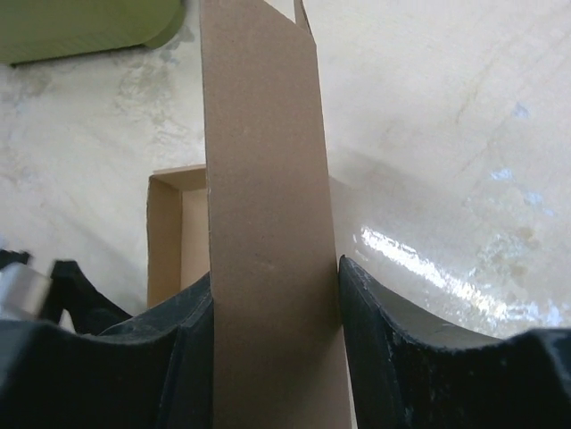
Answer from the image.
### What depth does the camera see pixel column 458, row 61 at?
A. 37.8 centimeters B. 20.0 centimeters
A

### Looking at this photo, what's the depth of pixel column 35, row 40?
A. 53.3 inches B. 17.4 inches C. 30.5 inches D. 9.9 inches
B

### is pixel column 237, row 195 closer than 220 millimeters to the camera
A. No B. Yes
B

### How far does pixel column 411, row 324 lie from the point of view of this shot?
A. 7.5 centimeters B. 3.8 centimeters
A

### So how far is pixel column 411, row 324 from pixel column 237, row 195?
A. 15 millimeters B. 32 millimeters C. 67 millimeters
C

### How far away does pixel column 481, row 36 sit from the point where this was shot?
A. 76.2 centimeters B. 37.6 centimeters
B

